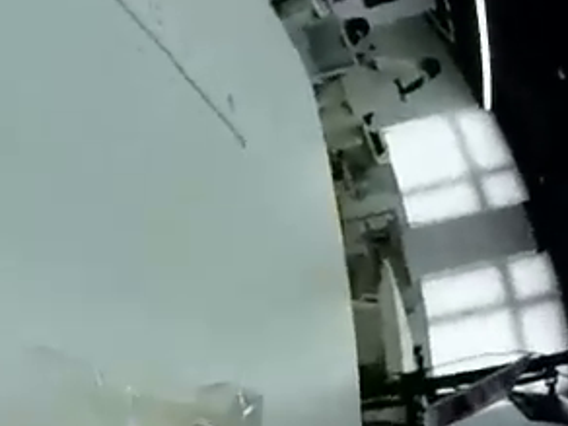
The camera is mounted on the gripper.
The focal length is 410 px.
The point at (x=403, y=37) or the point at (x=261, y=376), farther from camera? Reply in plain English.

Looks like the point at (x=403, y=37).

What distance separates the point at (x=34, y=384) from the camera? Reply in plain English.

About 0.12 metres.

Can you tell how far the point at (x=353, y=168) is from the camera? Reply in plain English.

It's 4.87 metres away.

Depth check: which is nearer the camera, the point at (x=356, y=214) or the point at (x=26, y=253)? Reply in plain English.

That's the point at (x=26, y=253).

